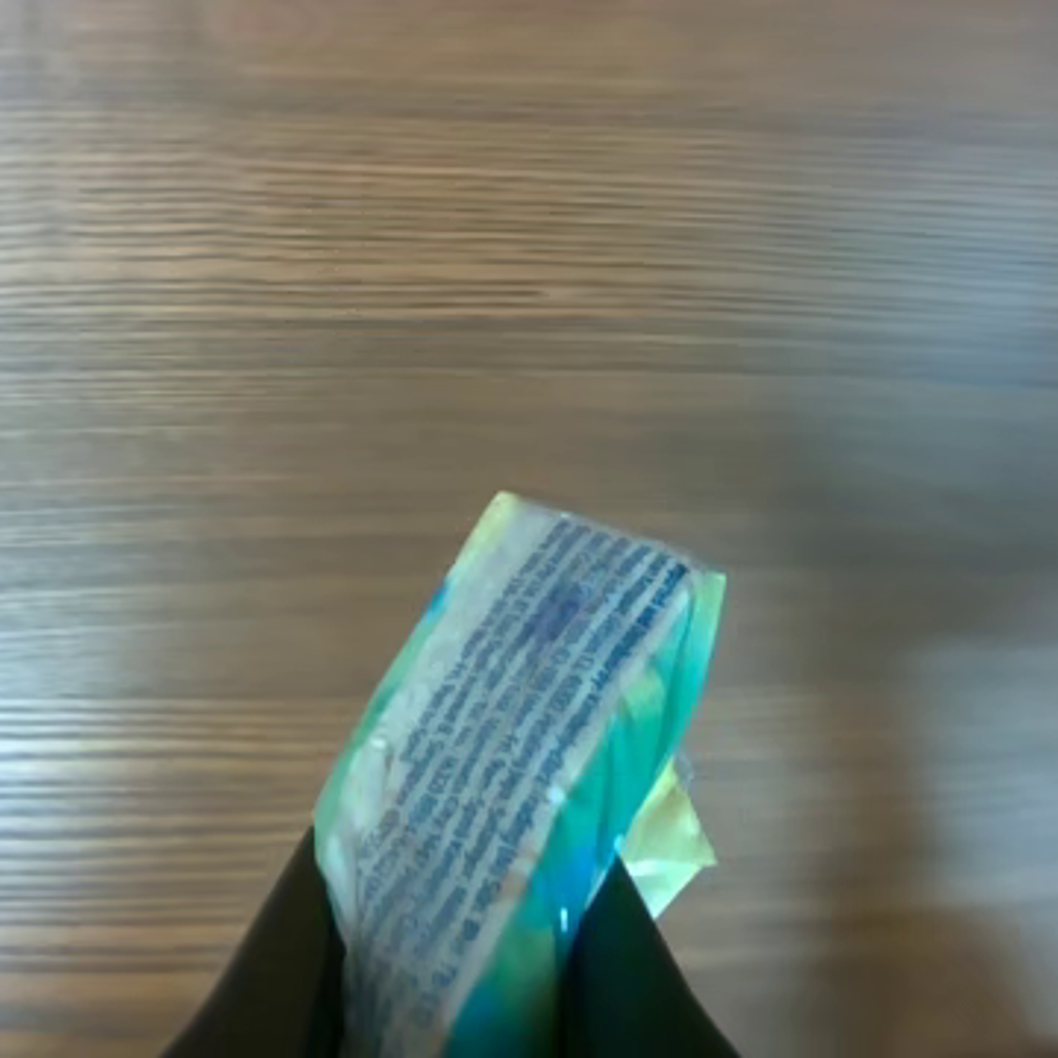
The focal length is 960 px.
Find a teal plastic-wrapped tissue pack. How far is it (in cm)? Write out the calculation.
Position in the image: (504, 762)
Edges: (357, 734), (619, 847)
Apparent span = √((619 - 357)² + (847 - 734)²) = 285 px
Physical span ≈ 2.5 cm
Distance = focal length × physical span / apparent span = 960 × 2.5 / 285 = 8.4 cm
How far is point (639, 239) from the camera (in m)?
0.268
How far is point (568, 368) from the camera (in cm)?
28.0
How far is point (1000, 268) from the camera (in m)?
0.286
